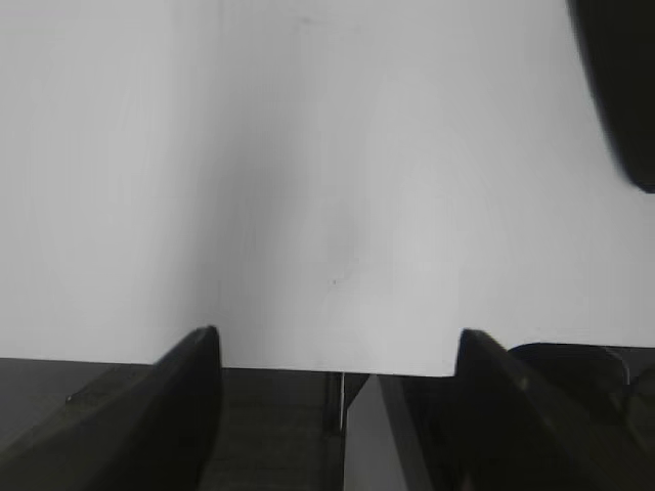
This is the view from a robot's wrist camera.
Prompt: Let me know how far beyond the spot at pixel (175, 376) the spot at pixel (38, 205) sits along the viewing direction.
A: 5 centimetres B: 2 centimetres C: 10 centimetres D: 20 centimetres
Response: D: 20 centimetres

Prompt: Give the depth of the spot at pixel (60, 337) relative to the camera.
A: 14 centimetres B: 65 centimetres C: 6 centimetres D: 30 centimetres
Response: D: 30 centimetres

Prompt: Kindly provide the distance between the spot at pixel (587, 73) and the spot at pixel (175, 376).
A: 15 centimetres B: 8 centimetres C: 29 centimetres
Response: C: 29 centimetres

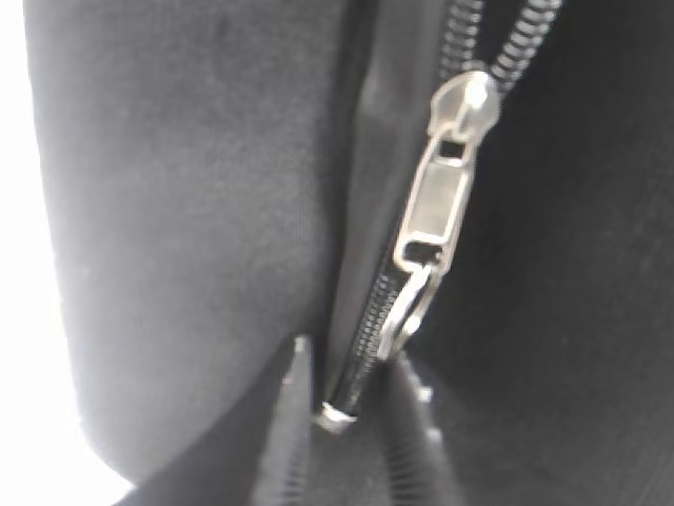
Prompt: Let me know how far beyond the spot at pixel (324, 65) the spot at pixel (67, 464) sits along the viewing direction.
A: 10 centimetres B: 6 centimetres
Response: B: 6 centimetres

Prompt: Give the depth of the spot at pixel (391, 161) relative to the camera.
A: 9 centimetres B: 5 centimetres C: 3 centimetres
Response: A: 9 centimetres

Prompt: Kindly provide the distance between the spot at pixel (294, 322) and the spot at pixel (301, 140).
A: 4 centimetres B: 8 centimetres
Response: A: 4 centimetres

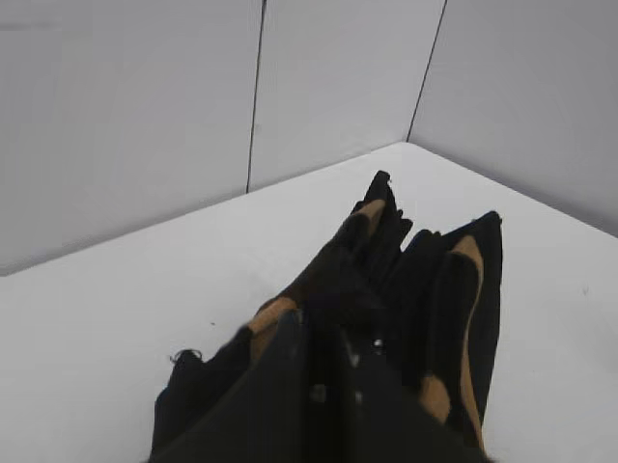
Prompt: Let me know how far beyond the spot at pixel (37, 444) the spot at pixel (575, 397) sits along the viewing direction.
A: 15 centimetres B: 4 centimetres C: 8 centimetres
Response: C: 8 centimetres

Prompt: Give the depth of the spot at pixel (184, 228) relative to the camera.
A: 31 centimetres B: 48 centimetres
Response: B: 48 centimetres

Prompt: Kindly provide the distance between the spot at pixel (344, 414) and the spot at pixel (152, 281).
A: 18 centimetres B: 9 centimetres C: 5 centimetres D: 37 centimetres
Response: D: 37 centimetres

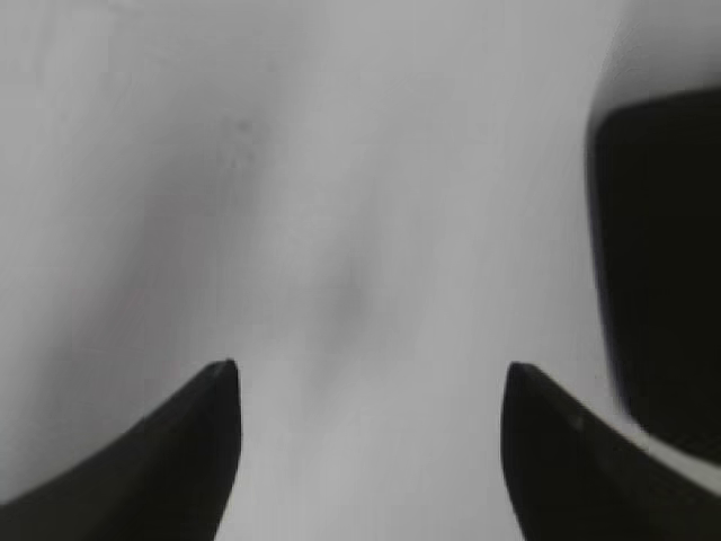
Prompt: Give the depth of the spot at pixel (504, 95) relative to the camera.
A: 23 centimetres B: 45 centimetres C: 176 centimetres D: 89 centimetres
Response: A: 23 centimetres

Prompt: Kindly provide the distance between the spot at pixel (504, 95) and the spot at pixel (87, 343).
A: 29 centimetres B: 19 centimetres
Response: B: 19 centimetres

